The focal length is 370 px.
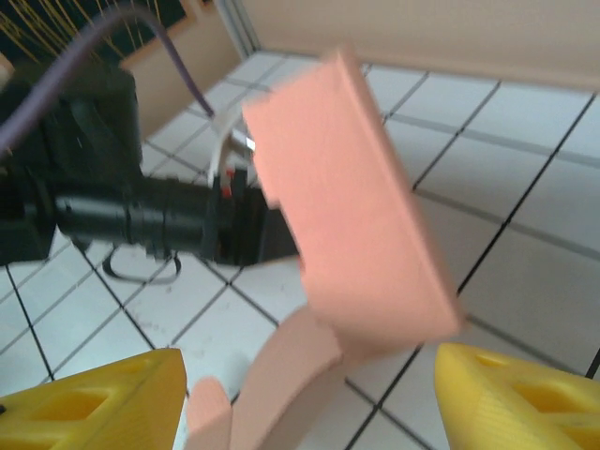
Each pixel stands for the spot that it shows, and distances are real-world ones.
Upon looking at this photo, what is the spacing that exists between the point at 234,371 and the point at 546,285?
0.897ft

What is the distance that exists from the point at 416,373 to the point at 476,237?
13.8 cm

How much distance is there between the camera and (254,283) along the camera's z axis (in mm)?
393

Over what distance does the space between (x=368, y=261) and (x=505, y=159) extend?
1.100 ft

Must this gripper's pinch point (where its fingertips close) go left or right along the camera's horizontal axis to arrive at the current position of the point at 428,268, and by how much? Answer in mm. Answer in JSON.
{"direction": "right", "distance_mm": 38}

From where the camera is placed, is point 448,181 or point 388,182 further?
point 448,181

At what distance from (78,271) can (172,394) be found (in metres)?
0.501

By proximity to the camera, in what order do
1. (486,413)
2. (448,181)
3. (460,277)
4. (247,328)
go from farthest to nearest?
(448,181)
(247,328)
(460,277)
(486,413)

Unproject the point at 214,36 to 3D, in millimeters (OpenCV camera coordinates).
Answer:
(-179, -404, 771)

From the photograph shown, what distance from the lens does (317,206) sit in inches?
4.91

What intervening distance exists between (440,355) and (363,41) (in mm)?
623

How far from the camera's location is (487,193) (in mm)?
365

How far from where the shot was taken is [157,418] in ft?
0.259

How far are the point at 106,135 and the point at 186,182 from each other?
0.226 feet

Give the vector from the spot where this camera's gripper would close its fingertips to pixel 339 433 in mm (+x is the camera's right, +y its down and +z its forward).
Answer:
(28, 120, 184)

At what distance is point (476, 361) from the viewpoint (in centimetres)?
7.8

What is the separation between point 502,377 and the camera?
7.1 cm

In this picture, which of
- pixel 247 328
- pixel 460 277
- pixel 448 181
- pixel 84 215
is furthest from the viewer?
pixel 448 181

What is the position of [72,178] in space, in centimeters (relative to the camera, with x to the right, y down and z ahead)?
(-14.7, -3.2, 23.7)

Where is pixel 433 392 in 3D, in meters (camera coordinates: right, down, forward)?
(0.099, 0.121, 0.273)

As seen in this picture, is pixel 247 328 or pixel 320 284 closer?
pixel 320 284

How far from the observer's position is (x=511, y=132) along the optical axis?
0.403m

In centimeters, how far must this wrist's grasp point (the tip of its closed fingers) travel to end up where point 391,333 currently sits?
4.3

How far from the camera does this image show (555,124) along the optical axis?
390 millimetres

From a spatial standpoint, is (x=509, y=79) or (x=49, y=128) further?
(x=509, y=79)

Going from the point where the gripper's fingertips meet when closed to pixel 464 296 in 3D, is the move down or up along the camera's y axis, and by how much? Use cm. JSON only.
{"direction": "down", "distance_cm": 2.3}

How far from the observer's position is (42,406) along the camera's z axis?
0.066 meters
